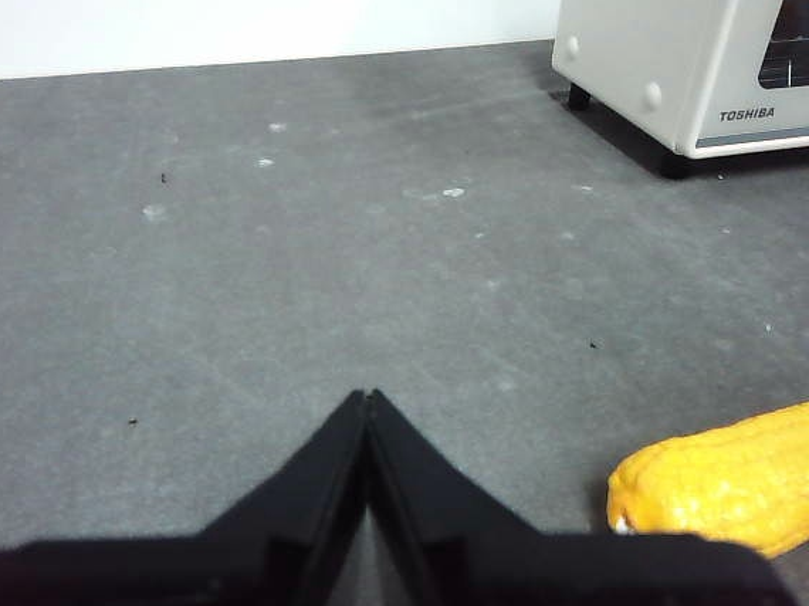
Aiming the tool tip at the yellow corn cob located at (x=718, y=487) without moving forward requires 109 mm right and 59 mm down.
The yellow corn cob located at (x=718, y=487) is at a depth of 201 mm.
